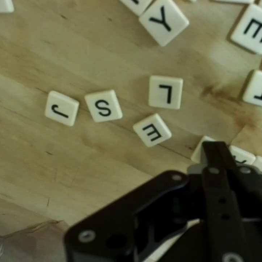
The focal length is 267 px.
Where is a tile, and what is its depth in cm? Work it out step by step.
Pixel: (165, 98)
Edge pixels: (148, 90), (181, 94)
Size in the image = √((181 - 148)² + (94 - 90)²) = 33 px
Physical size ≈ 1.9 cm
Depth = focal length · physical size / size in the image = 267 · 1.9 / 33 = 15.4 cm
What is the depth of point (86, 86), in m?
0.161
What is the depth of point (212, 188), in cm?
10.5
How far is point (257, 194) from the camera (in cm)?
10.2
